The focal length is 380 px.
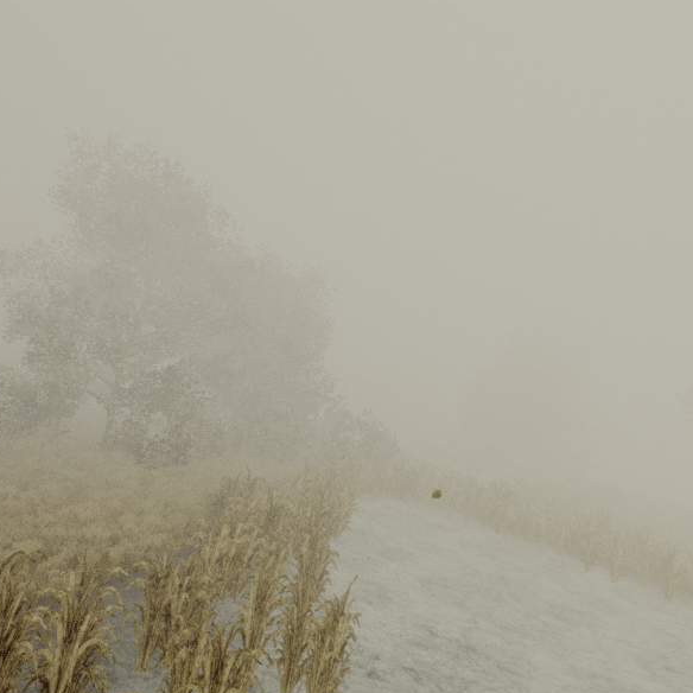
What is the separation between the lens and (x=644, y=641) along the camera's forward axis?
9.86 metres

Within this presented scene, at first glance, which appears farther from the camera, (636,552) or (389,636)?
(636,552)

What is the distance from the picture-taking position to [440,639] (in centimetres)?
838

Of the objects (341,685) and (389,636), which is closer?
(341,685)

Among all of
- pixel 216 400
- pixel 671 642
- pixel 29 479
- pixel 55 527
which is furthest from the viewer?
pixel 216 400

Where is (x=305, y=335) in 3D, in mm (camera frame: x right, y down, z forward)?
(-2921, -779, 26955)

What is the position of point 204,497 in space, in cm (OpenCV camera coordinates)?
(-542, 578, 1445)

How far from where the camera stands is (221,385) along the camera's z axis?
85.2 ft

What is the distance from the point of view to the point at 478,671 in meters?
7.50

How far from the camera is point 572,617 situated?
10.5 meters

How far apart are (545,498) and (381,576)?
18406 millimetres

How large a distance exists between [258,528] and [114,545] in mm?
4433

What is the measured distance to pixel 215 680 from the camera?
428cm

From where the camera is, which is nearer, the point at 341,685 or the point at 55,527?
the point at 341,685

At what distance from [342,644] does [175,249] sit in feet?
72.5

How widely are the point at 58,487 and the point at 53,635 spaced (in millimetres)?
7717

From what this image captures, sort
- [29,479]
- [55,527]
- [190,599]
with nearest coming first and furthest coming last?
[190,599] → [55,527] → [29,479]

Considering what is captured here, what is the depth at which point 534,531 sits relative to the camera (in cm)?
1720

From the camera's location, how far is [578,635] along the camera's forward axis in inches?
378

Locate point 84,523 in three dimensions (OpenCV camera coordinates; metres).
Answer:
(-7.08, 4.80, 10.21)

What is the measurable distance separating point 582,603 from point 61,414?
88.2 feet
